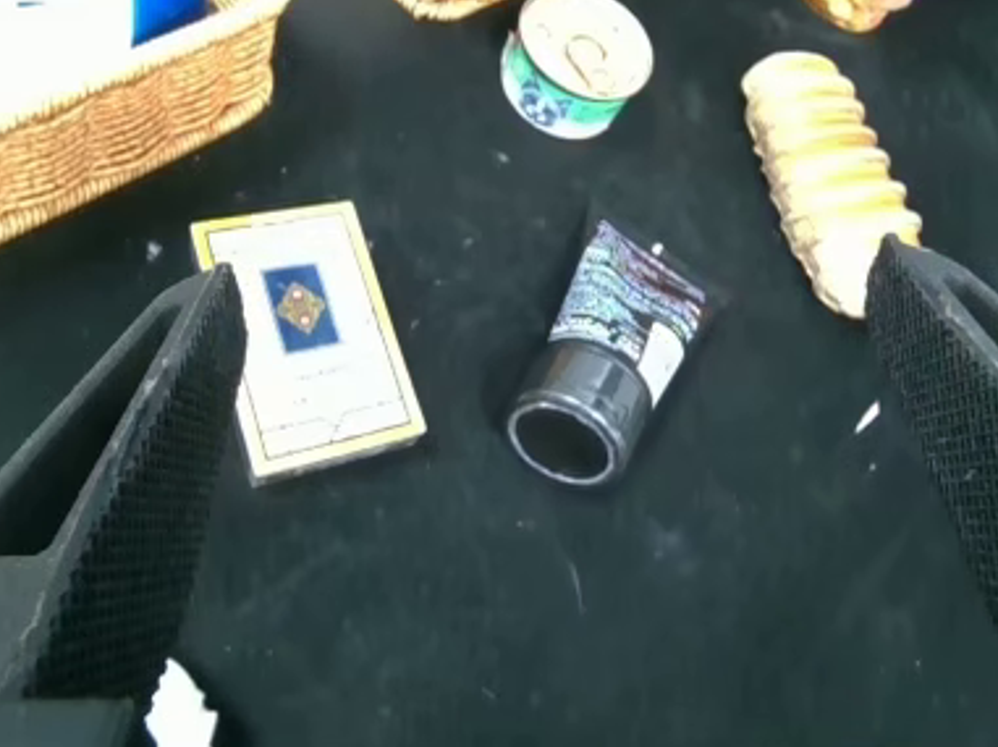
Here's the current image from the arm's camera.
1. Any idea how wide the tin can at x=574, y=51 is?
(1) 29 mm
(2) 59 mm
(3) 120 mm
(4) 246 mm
(2) 59 mm
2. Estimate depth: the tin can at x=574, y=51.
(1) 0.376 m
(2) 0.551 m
(1) 0.376 m
